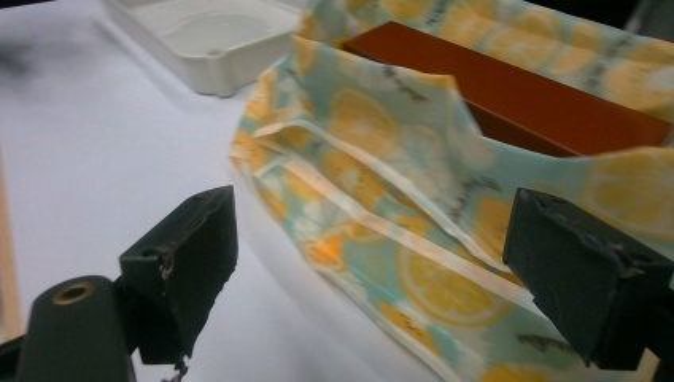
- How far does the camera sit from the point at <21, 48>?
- 39.4 cm.
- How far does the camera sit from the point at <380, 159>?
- 19.3 cm.
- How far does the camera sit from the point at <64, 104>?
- 30.2 cm.
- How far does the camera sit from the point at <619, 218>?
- 11.3 cm.
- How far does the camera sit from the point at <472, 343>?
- 13.9 cm.
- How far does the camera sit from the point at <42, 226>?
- 20.0 cm.
